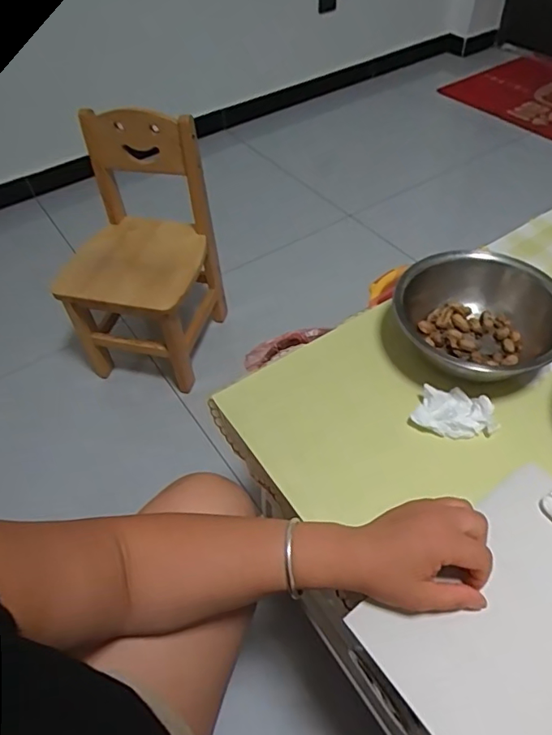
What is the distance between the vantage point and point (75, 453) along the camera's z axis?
1301 millimetres

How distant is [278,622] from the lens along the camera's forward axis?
896mm

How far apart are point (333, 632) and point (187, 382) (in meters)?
0.648

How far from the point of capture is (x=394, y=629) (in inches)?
16.84

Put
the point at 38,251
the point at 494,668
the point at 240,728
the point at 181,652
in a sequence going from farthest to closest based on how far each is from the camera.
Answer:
1. the point at 38,251
2. the point at 240,728
3. the point at 181,652
4. the point at 494,668

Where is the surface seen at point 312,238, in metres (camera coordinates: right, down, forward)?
(0.109, -0.381, 1.520)

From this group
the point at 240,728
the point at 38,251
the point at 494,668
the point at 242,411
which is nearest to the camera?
the point at 494,668

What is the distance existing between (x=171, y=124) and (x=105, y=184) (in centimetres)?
21.3

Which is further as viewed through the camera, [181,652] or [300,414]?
[300,414]

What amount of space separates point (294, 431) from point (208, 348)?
0.839 metres

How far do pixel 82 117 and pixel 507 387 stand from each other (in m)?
0.894

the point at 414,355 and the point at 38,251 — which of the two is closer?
the point at 414,355

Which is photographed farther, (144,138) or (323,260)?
(323,260)

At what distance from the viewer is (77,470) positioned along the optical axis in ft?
4.280

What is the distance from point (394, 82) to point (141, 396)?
1.833 meters

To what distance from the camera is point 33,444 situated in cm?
129.7

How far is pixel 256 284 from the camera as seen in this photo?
4.828 feet

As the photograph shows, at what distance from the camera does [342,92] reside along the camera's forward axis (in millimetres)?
2057

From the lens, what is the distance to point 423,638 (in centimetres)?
42.1

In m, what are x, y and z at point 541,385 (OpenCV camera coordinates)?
(0.299, 0.021, 0.582)

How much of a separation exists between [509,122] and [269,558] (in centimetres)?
216.7

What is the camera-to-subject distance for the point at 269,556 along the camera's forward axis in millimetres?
436

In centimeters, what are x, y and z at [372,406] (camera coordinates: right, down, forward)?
(11.2, 4.6, 60.0)
